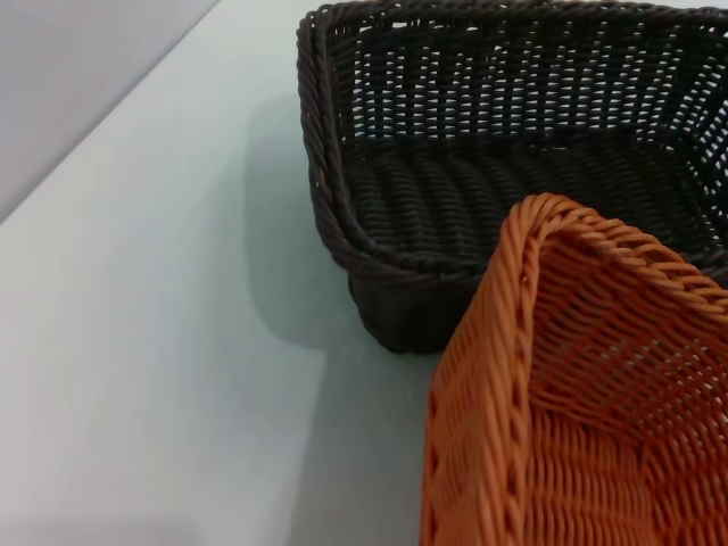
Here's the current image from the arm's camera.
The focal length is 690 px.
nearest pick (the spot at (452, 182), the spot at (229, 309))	spot at (229, 309)
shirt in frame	Nope
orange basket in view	Yep
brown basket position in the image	(501, 149)
